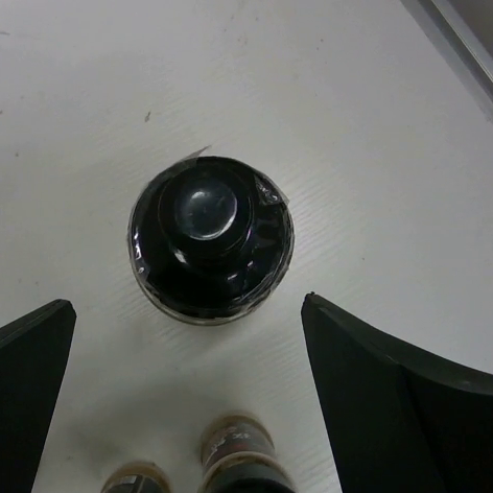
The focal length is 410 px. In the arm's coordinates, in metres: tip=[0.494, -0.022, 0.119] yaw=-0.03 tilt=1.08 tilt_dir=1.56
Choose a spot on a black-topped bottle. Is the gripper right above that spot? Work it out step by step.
Black-topped bottle: at (211, 229)
Going straight down, the gripper lands at: (186, 307)
Gap right in the picture ≈ 0.009 m
Gap up in the picture ≈ 0.021 m
Picture right, in the arm's axes = (cos(yaw), sin(yaw)) = (cos(-0.03), sin(-0.03)) = (1.000, -0.030)
Picture up, in the arm's axes = (-sin(yaw), cos(yaw)) = (0.030, 1.000)
Move = gap right × picture right + gap up × picture up = 0.009 × (1.000, -0.030) + 0.021 × (0.030, 1.000) = (0.010, 0.021) m
Target = tip + move = (0.494, -0.022) + (0.010, 0.021) = (0.504, -0.001) m
Length of the move = √(0.010² + 0.021²) = 0.023 m
Lined up (within 0.02 m)? 0.023 ≥ 0.02, so no
